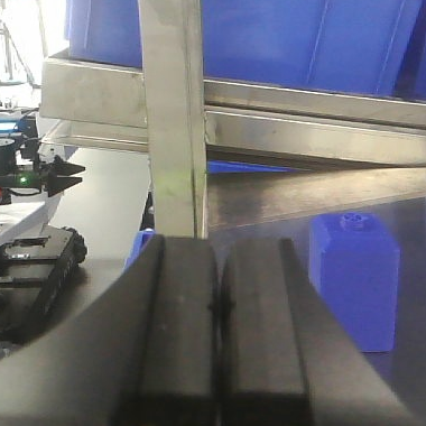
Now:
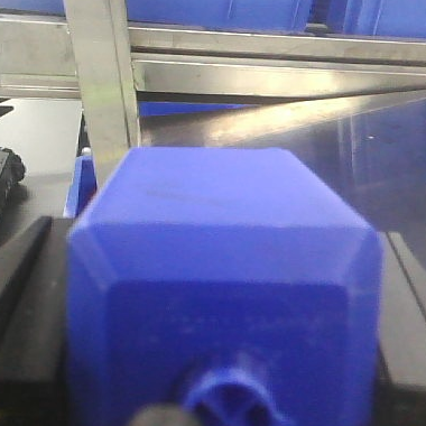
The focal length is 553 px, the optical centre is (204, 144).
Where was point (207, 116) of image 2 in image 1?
[281, 175]
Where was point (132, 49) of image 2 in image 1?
[206, 102]
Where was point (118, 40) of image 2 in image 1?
[192, 88]
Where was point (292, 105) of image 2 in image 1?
[375, 172]
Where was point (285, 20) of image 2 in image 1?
[369, 86]
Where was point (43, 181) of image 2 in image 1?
[102, 264]
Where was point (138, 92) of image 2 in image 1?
[208, 145]
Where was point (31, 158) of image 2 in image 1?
[94, 241]
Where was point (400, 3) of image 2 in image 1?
out of view
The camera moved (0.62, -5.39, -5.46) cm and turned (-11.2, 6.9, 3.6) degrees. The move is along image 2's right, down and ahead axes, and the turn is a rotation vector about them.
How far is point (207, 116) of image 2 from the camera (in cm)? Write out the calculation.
In image 1: (281, 175)
Lens distortion: small
Without the rotation = (281, 175) rotated by (11.2, -6.9, -3.6) degrees = (213, 64)
Shift in y = 64 − 116 = -52 px
Pixels from centre = 64 − 144 = -80 px
Depth = (focal length × move down − pixels from centre × move ahead) ÷ shift = (553 × (-5.39) − (-80) × (-5.46)) ÷ (-52) = (-2980.67 − 436.8) ÷ (-52) = -3417.47 ÷ (-52) = 65.7 cm
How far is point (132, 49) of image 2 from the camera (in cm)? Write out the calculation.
In image 1: (206, 102)
Lens distortion: small
Without the rotation = (206, 102) rotated by (11.2, -6.9, -3.6) degrees = (132, -8)
Shift in y = -8 − 49 = -57 px
Pixels from centre = -8 − 144 = -152 px
Depth = (focal length × move down − pixels from centre × move ahead) ÷ shift = (553 × (-5.39) − (-152) × (-5.46)) ÷ (-57) = (-2980.67 − 829.92) ÷ (-57) = -3810.59 ÷ (-57) = 66.9 cm
